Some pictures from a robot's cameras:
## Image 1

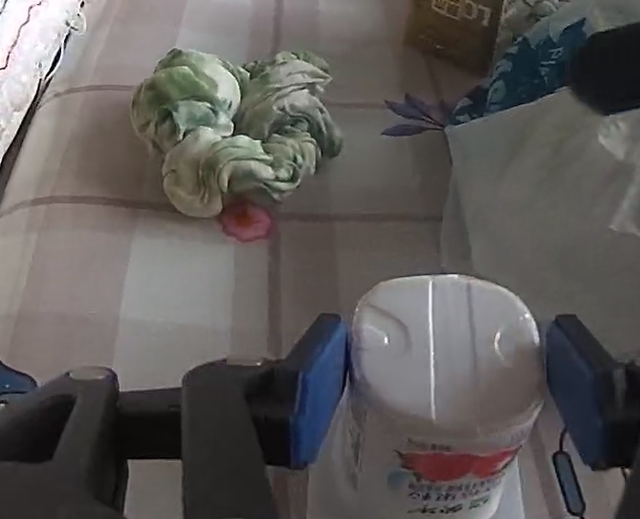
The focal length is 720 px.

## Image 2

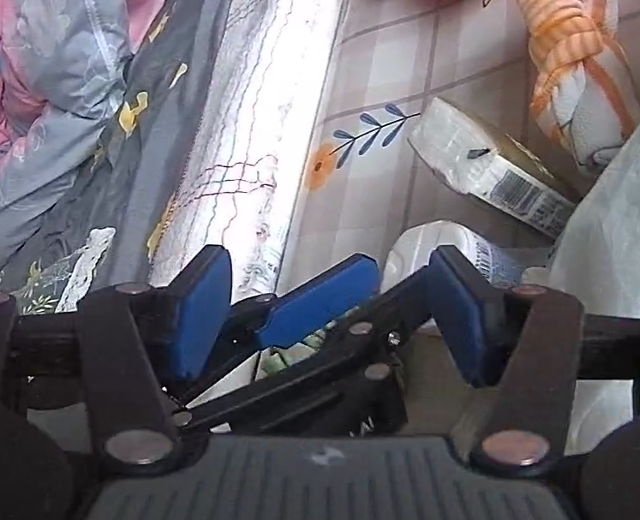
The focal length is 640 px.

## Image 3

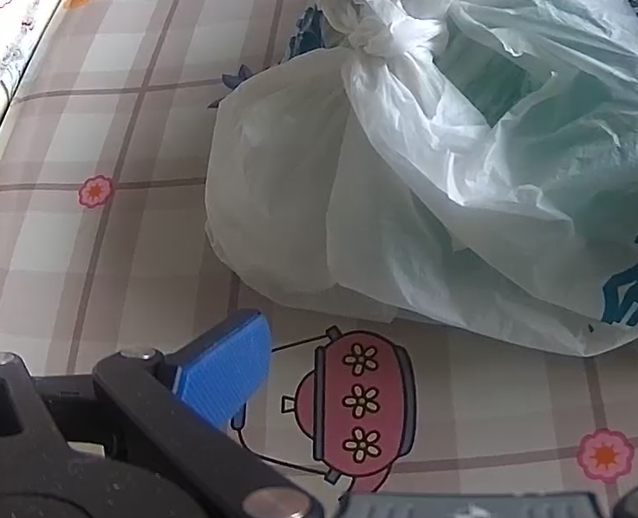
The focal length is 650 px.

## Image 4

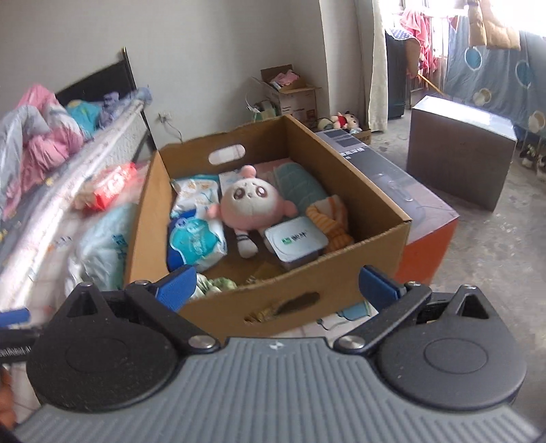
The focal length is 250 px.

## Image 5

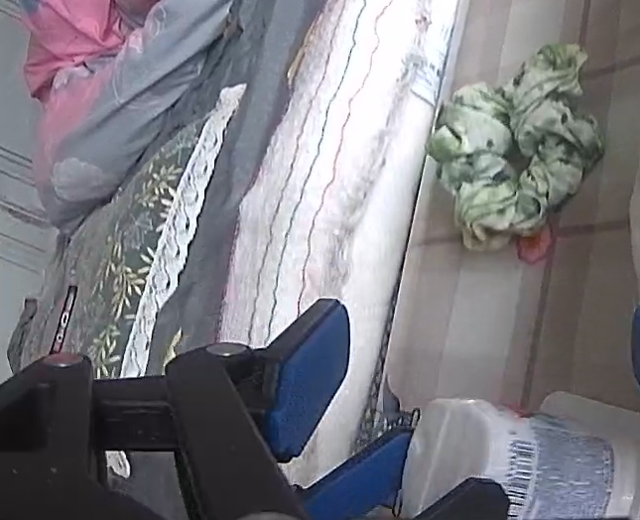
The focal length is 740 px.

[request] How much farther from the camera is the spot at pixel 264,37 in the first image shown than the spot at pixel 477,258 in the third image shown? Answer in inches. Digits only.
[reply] 6.1
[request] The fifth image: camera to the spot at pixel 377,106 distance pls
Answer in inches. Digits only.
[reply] 15.1
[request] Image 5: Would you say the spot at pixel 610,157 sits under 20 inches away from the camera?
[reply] Yep
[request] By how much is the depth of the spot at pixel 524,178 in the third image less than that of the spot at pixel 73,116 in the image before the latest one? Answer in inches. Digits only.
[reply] 37.0
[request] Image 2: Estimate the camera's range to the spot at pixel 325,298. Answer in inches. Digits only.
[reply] 9.8
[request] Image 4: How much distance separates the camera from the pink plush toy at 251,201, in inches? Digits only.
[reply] 14.8
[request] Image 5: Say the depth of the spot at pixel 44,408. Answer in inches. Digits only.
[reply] 3.4
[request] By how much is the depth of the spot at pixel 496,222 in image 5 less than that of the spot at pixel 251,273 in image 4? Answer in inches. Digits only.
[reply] 2.3
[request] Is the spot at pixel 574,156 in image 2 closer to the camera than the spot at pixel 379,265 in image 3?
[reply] Nope
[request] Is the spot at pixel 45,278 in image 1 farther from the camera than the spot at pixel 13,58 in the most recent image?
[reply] Nope
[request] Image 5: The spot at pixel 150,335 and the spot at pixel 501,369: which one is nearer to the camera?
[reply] spot at pixel 501,369
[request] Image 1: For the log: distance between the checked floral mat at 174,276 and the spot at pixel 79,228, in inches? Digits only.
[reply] 1.7
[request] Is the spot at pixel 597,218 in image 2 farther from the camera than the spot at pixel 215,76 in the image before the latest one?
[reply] Nope
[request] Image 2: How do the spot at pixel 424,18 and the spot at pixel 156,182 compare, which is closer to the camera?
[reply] spot at pixel 424,18
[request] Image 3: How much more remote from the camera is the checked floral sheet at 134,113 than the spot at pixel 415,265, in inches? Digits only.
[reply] 6.1
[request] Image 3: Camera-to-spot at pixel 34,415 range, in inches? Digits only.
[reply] 3.3
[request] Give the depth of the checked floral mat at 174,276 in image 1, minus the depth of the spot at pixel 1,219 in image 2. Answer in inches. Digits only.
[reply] -29.5
